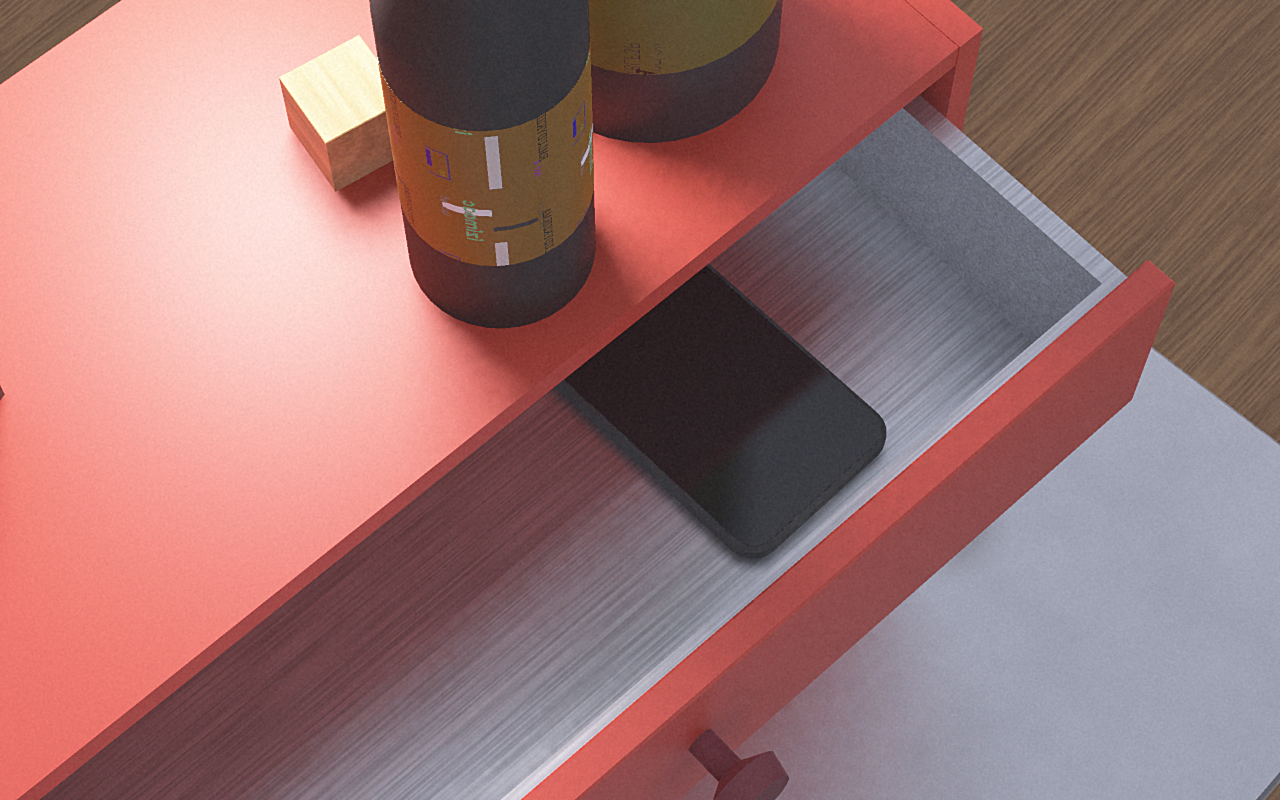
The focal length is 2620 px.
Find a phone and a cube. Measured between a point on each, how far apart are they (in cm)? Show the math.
Phone: pixel (728, 413), depth ≈ 91.1 cm
Cube: pixel (340, 112), depth ≈ 82.6 cm
Offset in the image plane ≈ 15.8 cm
Depth offset = 91.1 - 82.6 = 8.5 cm
Straight-line distance = √(offset in the image plane² + depth offset²) = √(15.8² + 8.5²) = 17.9 cm
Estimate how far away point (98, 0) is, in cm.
242.7
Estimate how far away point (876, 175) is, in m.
0.946
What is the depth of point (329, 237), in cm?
84.0
